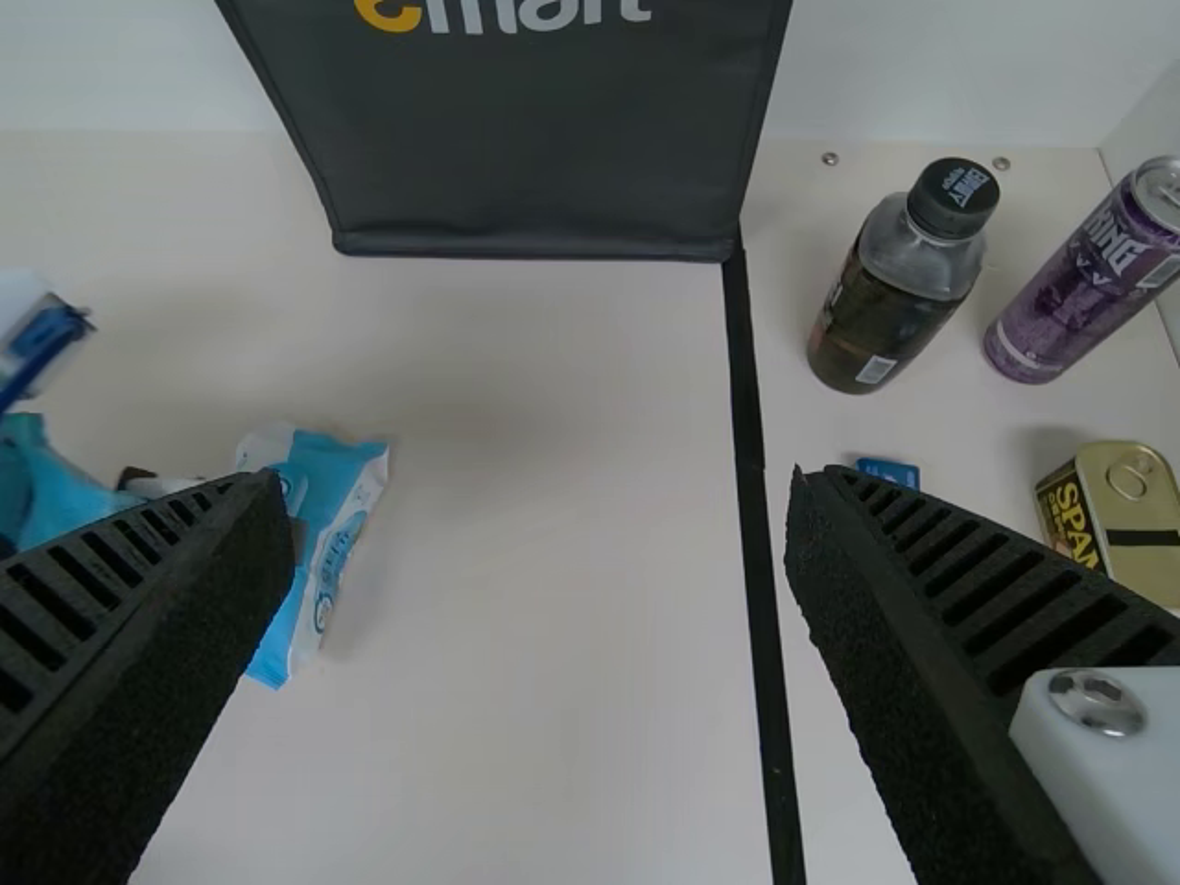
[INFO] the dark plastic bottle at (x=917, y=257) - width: 2.6 in
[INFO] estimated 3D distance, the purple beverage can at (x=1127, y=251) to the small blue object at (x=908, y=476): 6.6 in
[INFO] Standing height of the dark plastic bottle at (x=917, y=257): 6.6 in
